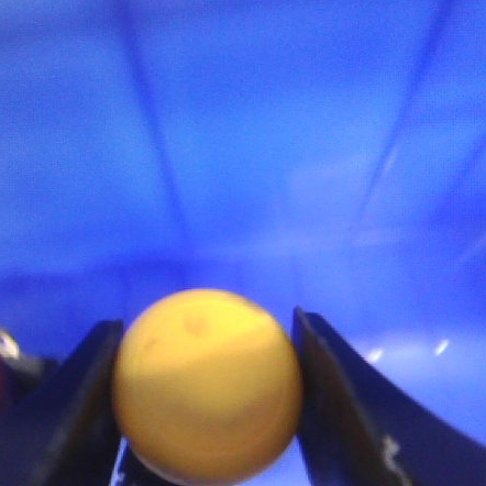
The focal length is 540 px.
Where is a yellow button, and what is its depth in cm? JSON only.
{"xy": [207, 376], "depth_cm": 9.5}
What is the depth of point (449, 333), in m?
0.19
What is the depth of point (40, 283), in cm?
21.2
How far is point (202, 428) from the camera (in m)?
0.09
